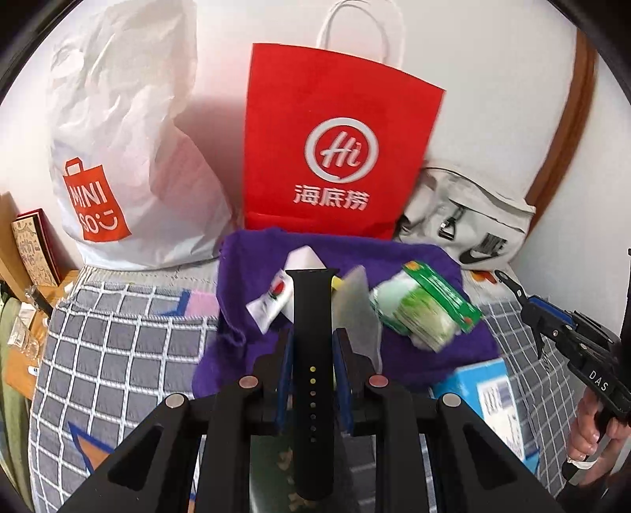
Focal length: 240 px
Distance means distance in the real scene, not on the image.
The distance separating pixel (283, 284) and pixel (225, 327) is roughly 7.3 cm.
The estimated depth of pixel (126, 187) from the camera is 16.0 cm.
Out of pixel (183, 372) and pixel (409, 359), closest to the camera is pixel (183, 372).
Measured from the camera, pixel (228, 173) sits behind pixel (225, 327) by 11.4 cm.
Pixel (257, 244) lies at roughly 30.5 cm from the camera.
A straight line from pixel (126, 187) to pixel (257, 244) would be 17.9 cm long.
